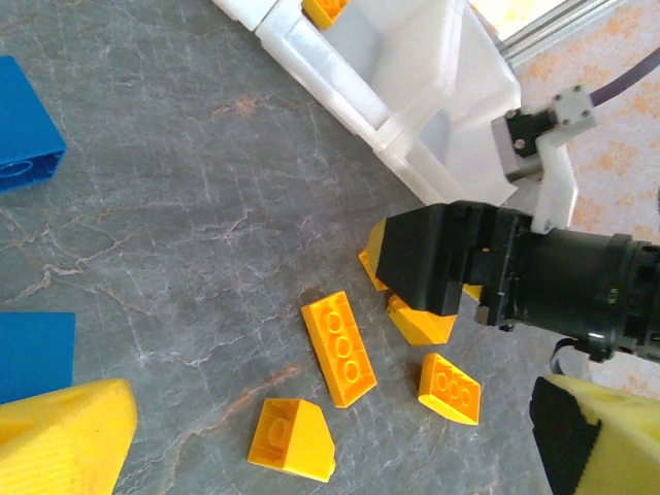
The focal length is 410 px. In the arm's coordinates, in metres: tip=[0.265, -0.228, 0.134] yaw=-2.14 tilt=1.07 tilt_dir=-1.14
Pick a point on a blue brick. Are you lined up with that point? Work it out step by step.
Blue brick: at (33, 149)
Where the gripper would land if lowered straight down: (136, 404)
Offset right in the picture ≈ -0.062 m
Offset up in the picture ≈ 0.086 m
Picture right, in the arm's axes = (cos(yaw), sin(yaw)) = (cos(-2.14), sin(-2.14)) = (-0.539, -0.842)
Picture up, in the arm's axes = (-sin(yaw), cos(yaw)) = (0.842, -0.539)
Move = offset right * picture right + offset up * picture up = -0.062 * (-0.539, -0.842) + 0.086 * (0.842, -0.539) = (0.106, 0.006) m
Goal = tip + move = (0.265, -0.228) + (0.106, 0.006) = (0.371, -0.222) m
Length of the move = sqrt(0.106^2 + 0.006^2) = 0.106 m
Lined up (within 0.02 m)? 0.106 >= 0.02, so no
